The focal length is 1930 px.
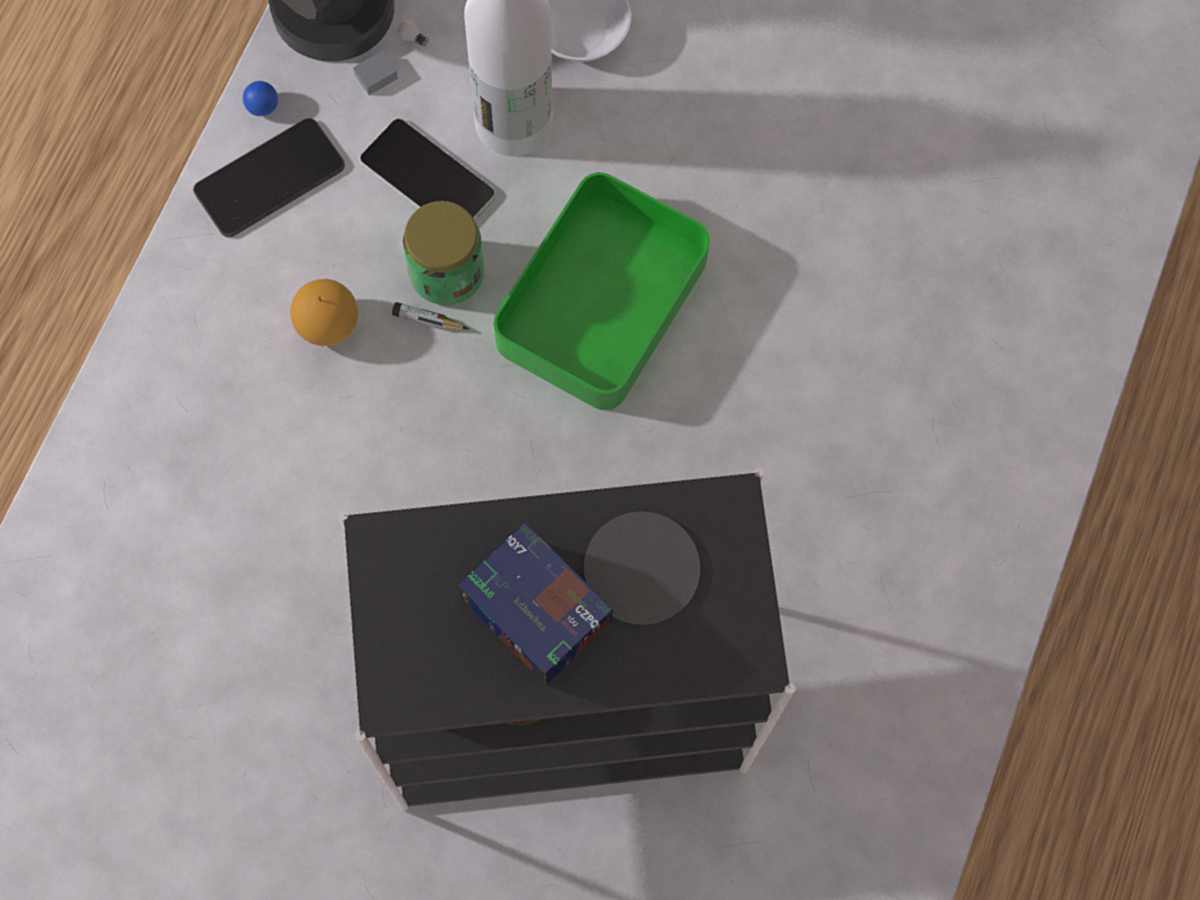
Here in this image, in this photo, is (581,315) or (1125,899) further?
(1125,899)

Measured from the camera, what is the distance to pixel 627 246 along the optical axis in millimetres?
2135

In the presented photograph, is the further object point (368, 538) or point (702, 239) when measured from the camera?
point (702, 239)

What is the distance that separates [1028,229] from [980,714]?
0.55 m

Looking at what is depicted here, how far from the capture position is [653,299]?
2.12 metres

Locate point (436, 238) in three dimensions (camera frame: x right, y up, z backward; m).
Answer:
(-0.172, 0.222, -2.027)

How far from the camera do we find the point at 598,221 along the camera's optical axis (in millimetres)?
2144

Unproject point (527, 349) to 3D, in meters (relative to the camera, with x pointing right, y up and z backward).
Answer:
(-0.079, 0.109, -2.096)

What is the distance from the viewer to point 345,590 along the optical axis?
6.607 feet

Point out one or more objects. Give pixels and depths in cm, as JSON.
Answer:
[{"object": "phone", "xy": [424, 170], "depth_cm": 215.4}]

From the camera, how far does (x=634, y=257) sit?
213.1cm

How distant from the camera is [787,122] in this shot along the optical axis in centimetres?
218.8

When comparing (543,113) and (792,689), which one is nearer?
(792,689)

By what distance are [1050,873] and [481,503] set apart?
59.28 inches

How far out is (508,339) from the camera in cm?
209.9

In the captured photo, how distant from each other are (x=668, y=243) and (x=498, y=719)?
2.496 ft

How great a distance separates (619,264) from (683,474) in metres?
0.25

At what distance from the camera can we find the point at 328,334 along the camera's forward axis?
80.64 inches
